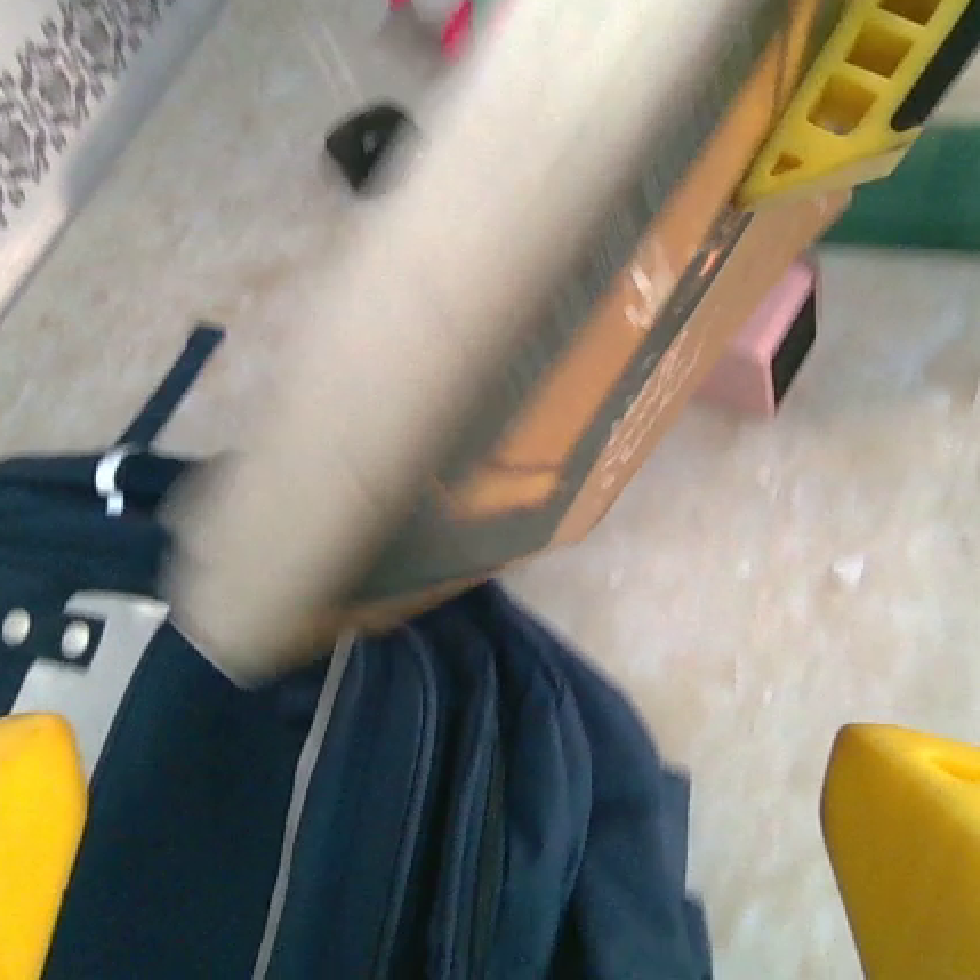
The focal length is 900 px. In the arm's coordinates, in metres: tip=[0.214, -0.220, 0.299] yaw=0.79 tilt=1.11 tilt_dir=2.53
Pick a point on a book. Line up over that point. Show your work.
Book: at (505, 272)
Where the gripper would land: below the image
Offset right in the image ≈ 0.012 m
Offset up in the image ≈ 0.052 m
Image right, in the arm's axes = (cos(yaw), sin(yaw)) = (cos(0.79), sin(0.79)) = (0.704, 0.710)
Image up, in the arm's axes = (-sin(yaw), cos(yaw)) = (-0.710, 0.704)
Move = offset right × image right + offset up × image up = 0.012 × (0.704, 0.710) + 0.052 × (-0.710, 0.704) = (-0.028, 0.045) m
Target = tip + move = (0.214, -0.220) + (-0.028, 0.045) = (0.186, -0.175) m
Length of the move = √((-0.028)² + 0.045²) = 0.053 m
Lined up before moving (within 0.02 m)? 0.053 ≥ 0.02, so no
